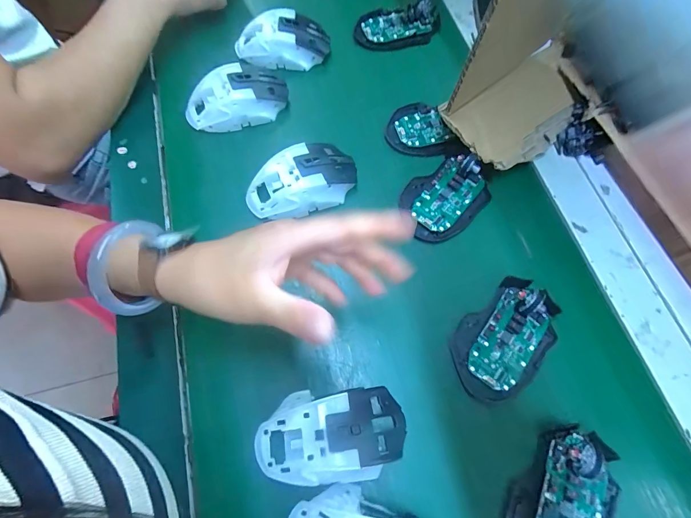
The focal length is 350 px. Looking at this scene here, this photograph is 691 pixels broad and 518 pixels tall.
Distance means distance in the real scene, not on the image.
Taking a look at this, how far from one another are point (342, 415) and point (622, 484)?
33.2 cm

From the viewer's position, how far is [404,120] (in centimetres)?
41.0

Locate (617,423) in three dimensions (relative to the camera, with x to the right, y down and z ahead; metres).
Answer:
(0.295, 0.178, 0.384)

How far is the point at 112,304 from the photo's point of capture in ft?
0.815

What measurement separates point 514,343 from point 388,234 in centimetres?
18.5

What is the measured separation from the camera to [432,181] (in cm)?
37.9

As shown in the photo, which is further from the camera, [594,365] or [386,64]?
[386,64]

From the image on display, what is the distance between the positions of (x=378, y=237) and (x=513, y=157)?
9.52 inches

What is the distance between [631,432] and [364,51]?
54.1 cm

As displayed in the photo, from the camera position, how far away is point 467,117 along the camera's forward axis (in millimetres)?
379

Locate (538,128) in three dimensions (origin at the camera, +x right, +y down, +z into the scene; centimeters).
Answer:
(21.7, -14.6, 39.7)

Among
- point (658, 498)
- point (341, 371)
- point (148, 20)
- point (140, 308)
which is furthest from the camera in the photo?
point (148, 20)

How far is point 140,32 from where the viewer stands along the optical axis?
1.375 feet

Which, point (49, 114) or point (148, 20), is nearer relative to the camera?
point (49, 114)

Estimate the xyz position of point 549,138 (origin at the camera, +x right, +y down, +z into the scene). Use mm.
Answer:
(231, -136, 402)

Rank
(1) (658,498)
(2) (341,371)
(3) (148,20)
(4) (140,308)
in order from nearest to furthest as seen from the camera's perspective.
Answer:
(4) (140,308)
(2) (341,371)
(1) (658,498)
(3) (148,20)

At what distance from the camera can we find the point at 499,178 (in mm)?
379

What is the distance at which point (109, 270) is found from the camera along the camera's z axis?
0.802ft

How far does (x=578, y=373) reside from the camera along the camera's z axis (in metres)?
0.404

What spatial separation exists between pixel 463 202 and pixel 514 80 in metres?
0.162

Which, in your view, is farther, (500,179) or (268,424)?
(500,179)

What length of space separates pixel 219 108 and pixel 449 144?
0.845ft

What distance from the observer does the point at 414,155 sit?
403mm
